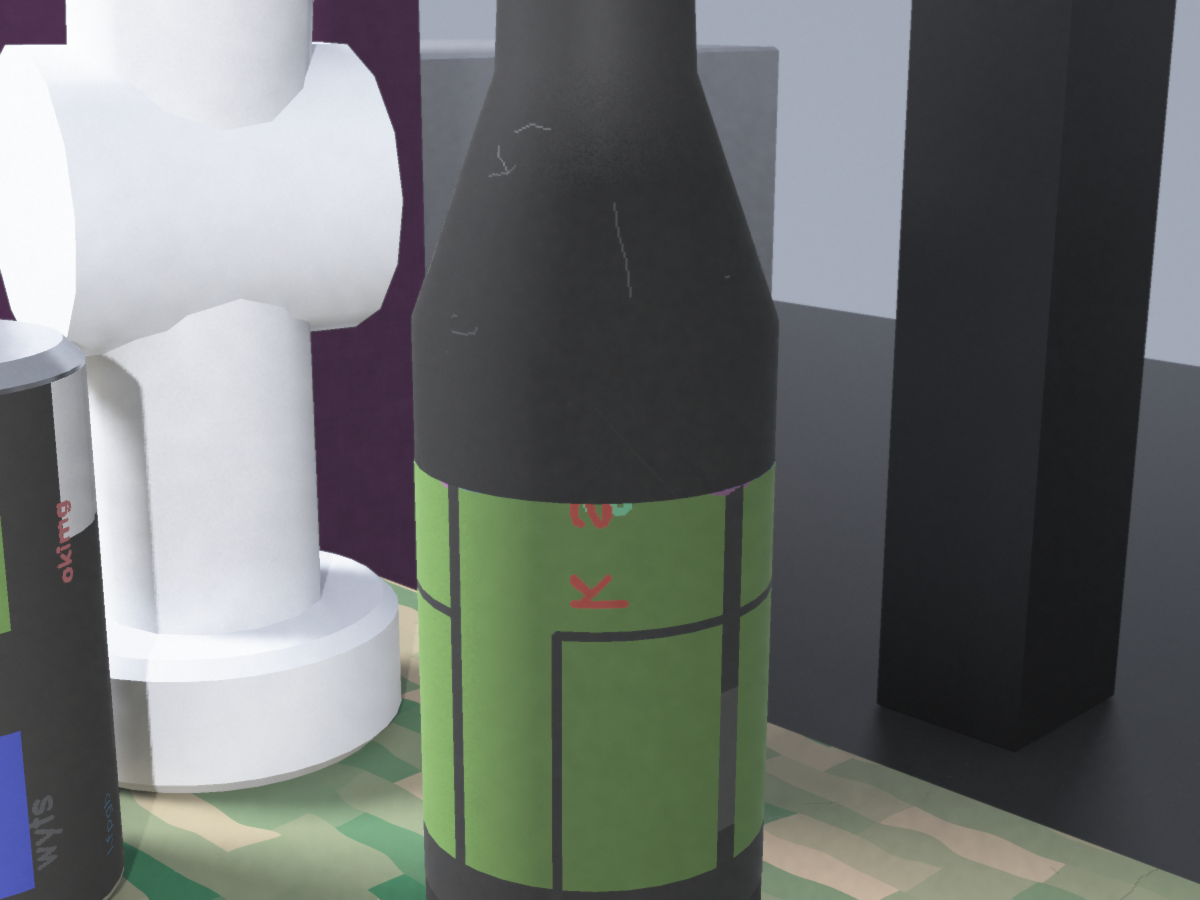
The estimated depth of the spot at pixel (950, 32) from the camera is 217.3 centimetres.
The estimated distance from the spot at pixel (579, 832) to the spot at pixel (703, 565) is 4.7 centimetres.
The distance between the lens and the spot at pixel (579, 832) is 26.4 centimetres.
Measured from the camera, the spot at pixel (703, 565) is 25.8 centimetres away.
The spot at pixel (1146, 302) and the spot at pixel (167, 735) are 214.0 centimetres apart.
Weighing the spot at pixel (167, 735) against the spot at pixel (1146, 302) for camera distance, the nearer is the spot at pixel (167, 735).
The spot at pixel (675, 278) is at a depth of 24.7 centimetres.
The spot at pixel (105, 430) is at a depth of 41.0 centimetres.
